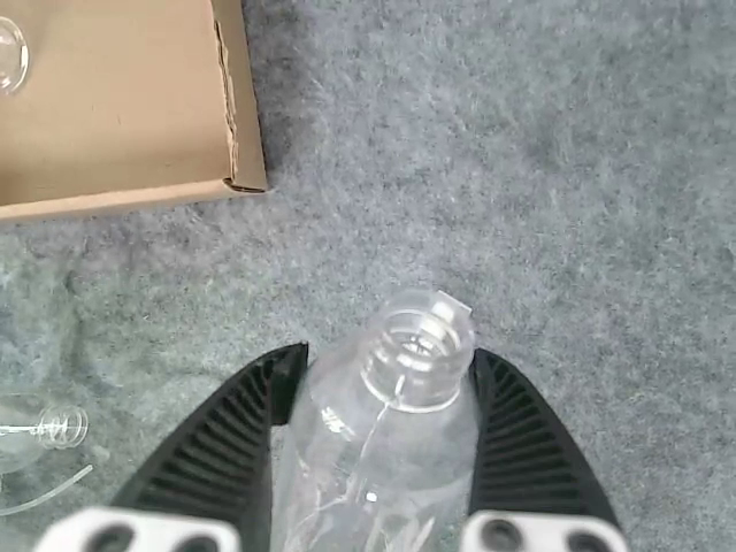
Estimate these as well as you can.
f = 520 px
the spot at (x=445, y=396) distance from lens = 120mm
the spot at (x=85, y=36) observed depth = 243mm
point-to-point distance the spot at (x=110, y=122)–the spot at (x=445, y=396) = 214mm
the spot at (x=52, y=377) depth from viewpoint = 257mm
sensor-to-spot at (x=703, y=271) distance = 234mm
sensor-to-spot at (x=46, y=135) distance = 248mm
the spot at (x=713, y=409) depth (from camera) = 239mm
the spot at (x=110, y=122) depth = 245mm
